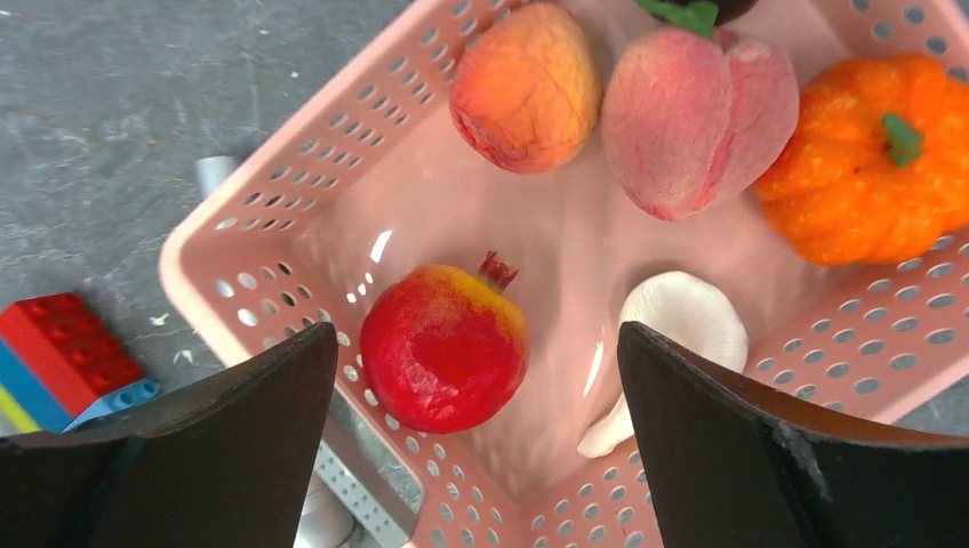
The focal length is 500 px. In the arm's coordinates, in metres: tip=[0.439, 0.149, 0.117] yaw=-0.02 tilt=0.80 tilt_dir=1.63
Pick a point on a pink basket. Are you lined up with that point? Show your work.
Pink basket: at (229, 274)
Going straight down, the gripper lands at: (488, 305)
Error right in the picture ≈ -0.103 m
Error up in the picture ≈ 0.013 m
Picture right, in the arm's axes = (cos(yaw), sin(yaw)) = (cos(-0.02), sin(-0.02)) = (1.000, -0.020)
Picture up, in the arm's axes = (-sin(yaw), cos(yaw)) = (0.020, 1.000)
Move = error right × picture right + error up × picture up = -0.103 × (1.000, -0.020) + 0.013 × (0.020, 1.000) = (-0.103, 0.015) m
Goal = tip + move = (0.439, 0.149) + (-0.103, 0.015) = (0.336, 0.164) m
Length of the move = √((-0.103)² + 0.015²) = 0.104 m
Lined up (within 0.02 m)? 0.104 ≥ 0.02, so no
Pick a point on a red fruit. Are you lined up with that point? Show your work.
Red fruit: at (443, 348)
Going straight down, the gripper lands at: (488, 305)
Error right in the picture ≈ -0.017 m
Error up in the picture ≈ -0.015 m
Picture right, in the arm's axes = (cos(yaw), sin(yaw)) = (cos(-0.02), sin(-0.02)) = (1.000, -0.020)
Picture up, in the arm's axes = (-sin(yaw), cos(yaw)) = (0.020, 1.000)
Move = error right × picture right + error up × picture up = -0.017 × (1.000, -0.020) + (-0.015) × (0.020, 1.000) = (-0.017, -0.015) m
Goal = tip + move = (0.439, 0.149) + (-0.017, -0.015) = (0.422, 0.134) m
Length of the move = √((-0.017)² + (-0.015)²) = 0.023 m
Lined up (within 0.02 m)? 0.023 ≥ 0.02, so no
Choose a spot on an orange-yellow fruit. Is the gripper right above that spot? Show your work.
Orange-yellow fruit: at (526, 86)
Going straight down, the gripper lands at: (488, 305)
Error right in the picture ≈ 0.014 m
Error up in the picture ≈ 0.083 m
Picture right, in the arm's axes = (cos(yaw), sin(yaw)) = (cos(-0.02), sin(-0.02)) = (1.000, -0.020)
Picture up, in the arm's axes = (-sin(yaw), cos(yaw)) = (0.020, 1.000)
Move = error right × picture right + error up × picture up = 0.014 × (1.000, -0.020) + 0.083 × (0.020, 1.000) = (0.016, 0.083) m
Goal = tip + move = (0.439, 0.149) + (0.016, 0.083) = (0.455, 0.232) m
Length of the move = √(0.016² + 0.083²) = 0.085 m
Lined up (within 0.02 m)? 0.085 ≥ 0.02, so no
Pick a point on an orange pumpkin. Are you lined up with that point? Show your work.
Orange pumpkin: at (874, 160)
Going straight down, the gripper lands at: (488, 305)
Error right in the picture ≈ 0.144 m
Error up in the picture ≈ 0.057 m
Picture right, in the arm's axes = (cos(yaw), sin(yaw)) = (cos(-0.02), sin(-0.02)) = (1.000, -0.020)
Picture up, in the arm's axes = (-sin(yaw), cos(yaw)) = (0.020, 1.000)
Move = error right × picture right + error up × picture up = 0.144 × (1.000, -0.020) + 0.057 × (0.020, 1.000) = (0.145, 0.054) m
Goal = tip + move = (0.439, 0.149) + (0.145, 0.054) = (0.584, 0.203) m
Length of the move = √(0.145² + 0.054²) = 0.155 m
Lined up (within 0.02 m)? 0.155 ≥ 0.02, so no
